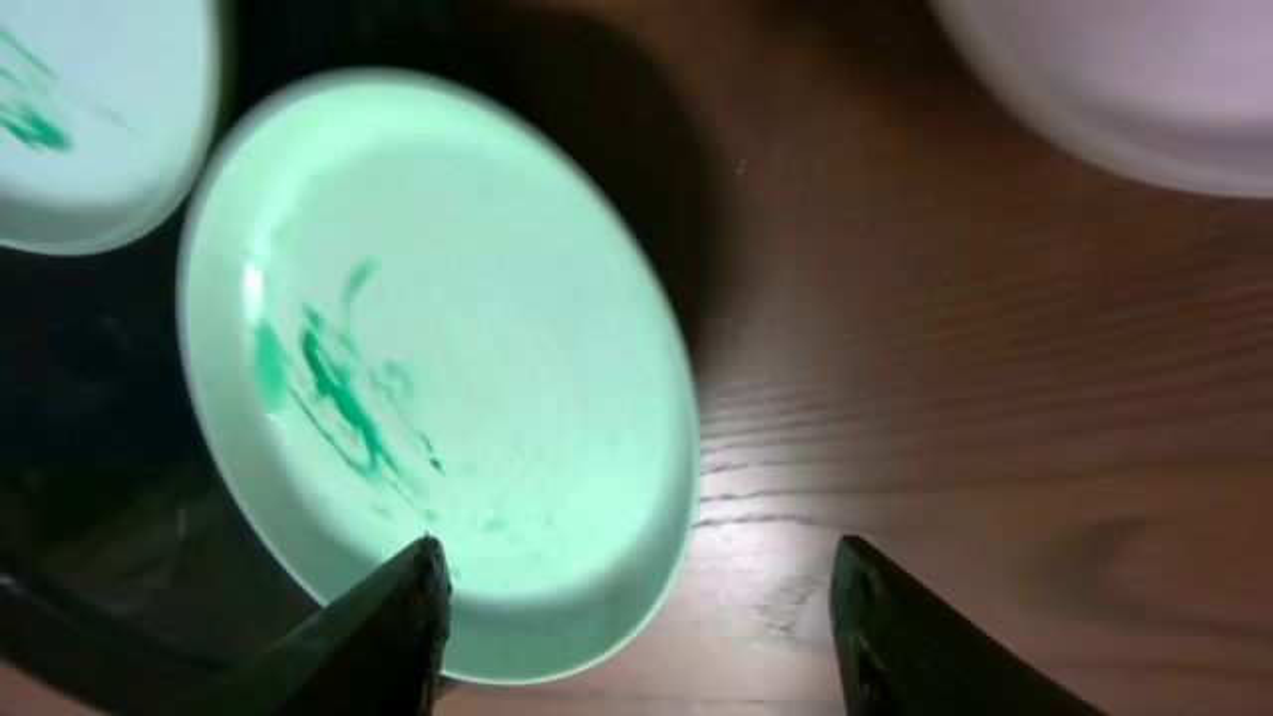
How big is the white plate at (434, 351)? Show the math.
Physical size: about 20.4 cm
Edge pixels: (277, 95), (599, 658)
Size in the image = sqrt((599 - 277)^2 + (658 - 95)^2) = 649 px
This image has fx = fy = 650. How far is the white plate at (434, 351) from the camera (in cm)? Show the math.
Distance = focal length * physical size / size in the image = 650 * 20.4 / 649 = 20.4 cm
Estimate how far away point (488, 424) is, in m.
0.216
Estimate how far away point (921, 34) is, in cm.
17.0
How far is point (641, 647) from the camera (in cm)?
24.8
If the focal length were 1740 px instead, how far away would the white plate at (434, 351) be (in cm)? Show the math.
Distance = focal length * physical size / size in the image = 1740 * 20.4 / 649 = 54.7 cm
